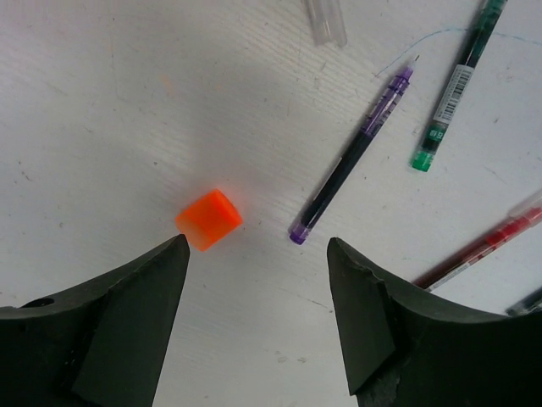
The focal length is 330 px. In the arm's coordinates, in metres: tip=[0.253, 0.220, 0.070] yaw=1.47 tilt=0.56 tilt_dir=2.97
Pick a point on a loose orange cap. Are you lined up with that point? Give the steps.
Loose orange cap: pixel (209, 219)
Spot straight below the gripper: (257, 205)
Error right in the picture: about -0.028 m
Error up in the picture: about -0.004 m
Picture right, in the arm's axes = (cos(yaw), sin(yaw)) = (cos(1.47), sin(1.47)) = (0.101, 0.995)
Picture up, in the arm's axes = (-sin(yaw), cos(yaw)) = (-0.995, 0.101)
Move = error right * picture right + error up * picture up = -0.028 * (0.101, 0.995) + (-0.004) * (-0.995, 0.101) = (0.001, -0.028) m
New position = tip + move = (0.253, 0.220) + (0.001, -0.028) = (0.254, 0.192) m
Length of the move = sqrt(0.001^2 + (-0.028)^2) = 0.028 m
Lined up (within 0.02 m)? 0.028 >= 0.02, so no
